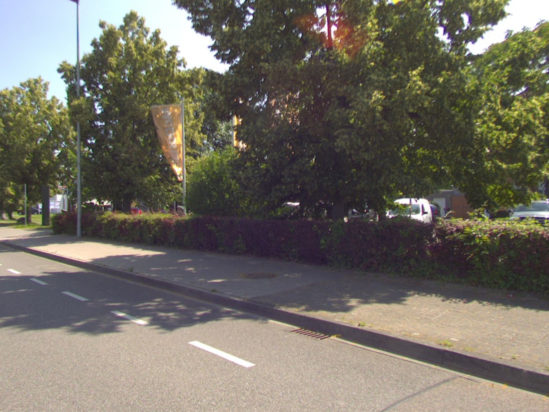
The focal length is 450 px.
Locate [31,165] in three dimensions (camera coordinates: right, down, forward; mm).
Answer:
(-18419, -2970, 32226)

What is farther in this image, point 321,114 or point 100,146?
point 100,146

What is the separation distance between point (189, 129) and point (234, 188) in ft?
27.2

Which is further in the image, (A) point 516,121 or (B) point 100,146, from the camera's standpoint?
(B) point 100,146

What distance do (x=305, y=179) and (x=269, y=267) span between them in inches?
86.7

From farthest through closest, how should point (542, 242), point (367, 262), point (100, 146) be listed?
1. point (100, 146)
2. point (367, 262)
3. point (542, 242)

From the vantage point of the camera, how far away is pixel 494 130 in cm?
909

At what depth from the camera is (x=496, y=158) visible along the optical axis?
363 inches

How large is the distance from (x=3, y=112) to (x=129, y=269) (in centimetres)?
2893

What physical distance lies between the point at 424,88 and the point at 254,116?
15.1 ft

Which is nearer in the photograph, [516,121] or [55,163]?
[516,121]

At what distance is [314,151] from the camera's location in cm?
1076

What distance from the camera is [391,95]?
8.66 meters

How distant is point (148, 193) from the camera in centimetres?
2042

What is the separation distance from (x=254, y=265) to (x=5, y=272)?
5954 millimetres

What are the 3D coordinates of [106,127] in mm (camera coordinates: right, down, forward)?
(-7814, -3542, 20127)

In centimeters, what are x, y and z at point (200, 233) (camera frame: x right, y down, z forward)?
(-209, 74, 1245)

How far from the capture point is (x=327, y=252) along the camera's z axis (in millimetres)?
9495

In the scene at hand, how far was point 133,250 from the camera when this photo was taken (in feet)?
45.3

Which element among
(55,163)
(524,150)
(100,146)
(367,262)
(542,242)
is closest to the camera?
(542,242)

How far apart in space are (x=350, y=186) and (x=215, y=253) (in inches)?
157

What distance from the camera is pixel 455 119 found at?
29.7ft

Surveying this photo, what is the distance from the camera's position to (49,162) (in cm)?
3111
